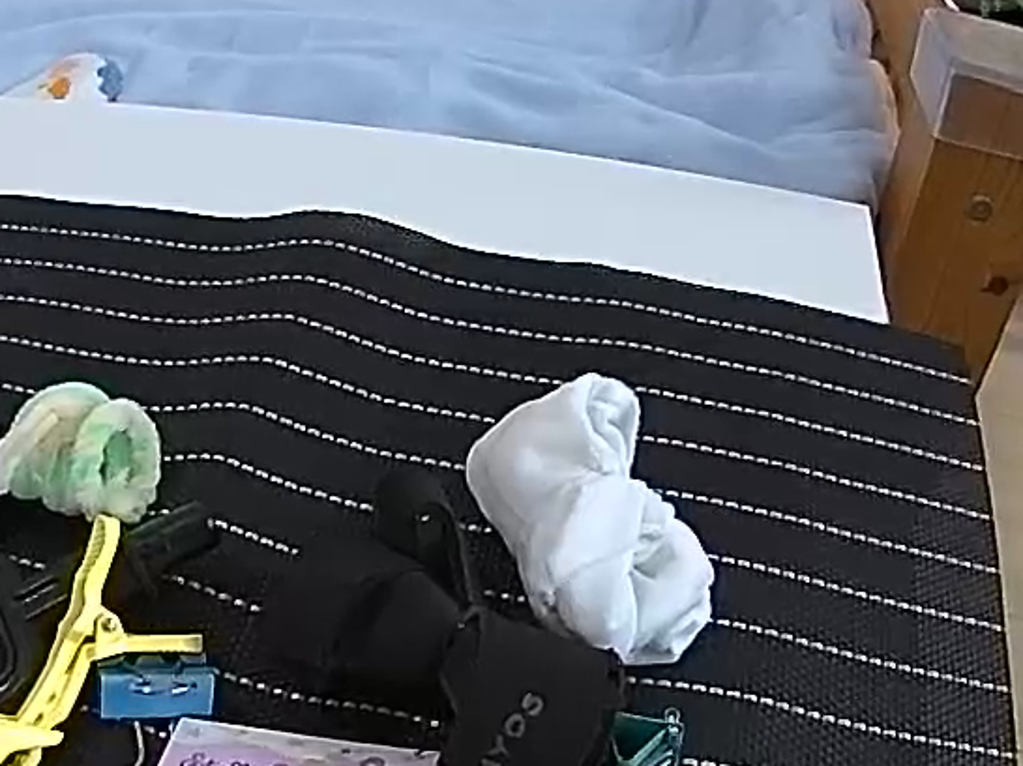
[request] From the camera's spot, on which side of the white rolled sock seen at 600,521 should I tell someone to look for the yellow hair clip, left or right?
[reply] left
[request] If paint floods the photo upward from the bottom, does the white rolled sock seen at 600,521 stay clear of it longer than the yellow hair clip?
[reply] yes
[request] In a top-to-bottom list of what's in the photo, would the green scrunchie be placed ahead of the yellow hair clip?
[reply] yes
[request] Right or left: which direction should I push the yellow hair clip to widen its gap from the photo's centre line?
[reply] left
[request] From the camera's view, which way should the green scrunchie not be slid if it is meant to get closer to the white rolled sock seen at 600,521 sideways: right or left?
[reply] left
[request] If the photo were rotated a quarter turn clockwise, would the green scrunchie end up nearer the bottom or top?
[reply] top
